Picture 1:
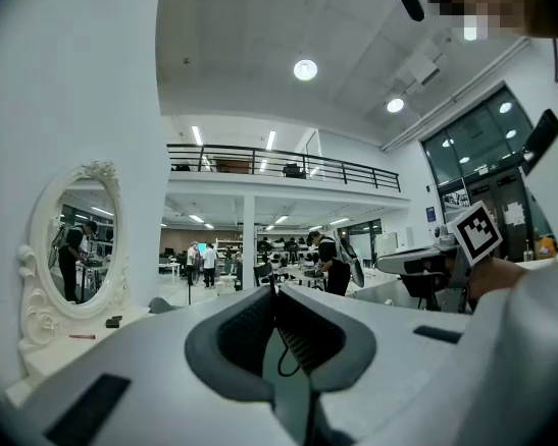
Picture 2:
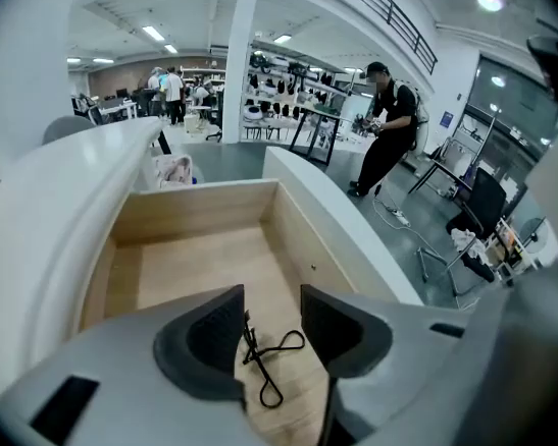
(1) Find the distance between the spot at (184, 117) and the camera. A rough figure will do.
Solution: 2.8 meters
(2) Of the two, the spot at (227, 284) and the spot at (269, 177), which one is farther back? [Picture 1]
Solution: the spot at (227, 284)
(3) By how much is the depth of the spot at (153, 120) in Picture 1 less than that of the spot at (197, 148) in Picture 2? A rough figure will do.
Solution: 1.2 meters
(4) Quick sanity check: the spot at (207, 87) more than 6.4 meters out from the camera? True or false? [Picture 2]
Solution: false
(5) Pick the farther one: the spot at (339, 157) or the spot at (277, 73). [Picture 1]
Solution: the spot at (339, 157)
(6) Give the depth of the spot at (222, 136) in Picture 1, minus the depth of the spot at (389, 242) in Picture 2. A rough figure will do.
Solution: 4.3 meters
